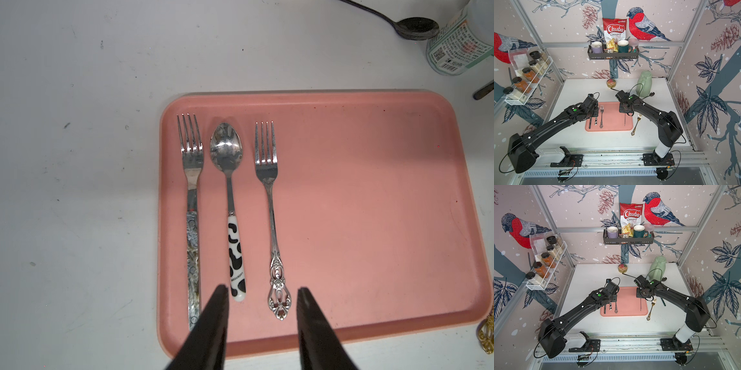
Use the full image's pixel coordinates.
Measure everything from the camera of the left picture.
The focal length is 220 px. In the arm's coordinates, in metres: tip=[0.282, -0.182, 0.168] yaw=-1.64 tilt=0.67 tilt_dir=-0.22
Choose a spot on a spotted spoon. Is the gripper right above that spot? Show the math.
Spotted spoon: pixel (227, 149)
Going straight down, the gripper lands at: (249, 246)
Gap right in the picture ≈ -0.027 m
Gap up in the picture ≈ 0.101 m
Picture right, in the arm's axes = (cos(yaw), sin(yaw)) = (cos(-1.64), sin(-1.64)) = (-0.069, -0.998)
Picture up, in the arm's axes = (-sin(yaw), cos(yaw)) = (0.998, -0.069)
Move = gap right × picture right + gap up × picture up = -0.027 × (-0.069, -0.998) + 0.101 × (0.998, -0.069) = (0.103, 0.020) m
Goal = tip + move = (0.282, -0.182) + (0.103, 0.020) = (0.385, -0.162) m
Distance to move = √(0.103² + 0.020²) = 0.105 m
Lined up (within 0.02 m)? 0.105 ≥ 0.02, so no
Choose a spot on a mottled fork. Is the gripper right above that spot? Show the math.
Mottled fork: pixel (192, 244)
Going straight down, the gripper lands at: (249, 246)
Gap right in the picture ≈ -0.061 m
Gap up in the picture ≈ 0.004 m
Picture right, in the arm's axes = (cos(yaw), sin(yaw)) = (cos(-1.64), sin(-1.64)) = (-0.069, -0.998)
Picture up, in the arm's axes = (-sin(yaw), cos(yaw)) = (0.998, -0.069)
Move = gap right × picture right + gap up × picture up = -0.061 × (-0.069, -0.998) + 0.004 × (0.998, -0.069) = (0.008, 0.061) m
Goal = tip + move = (0.282, -0.182) + (0.008, 0.061) = (0.290, -0.121) m
Distance to move = √(0.008² + 0.061²) = 0.062 m
Lined up (within 0.02 m)? 0.062 ≥ 0.02, so no
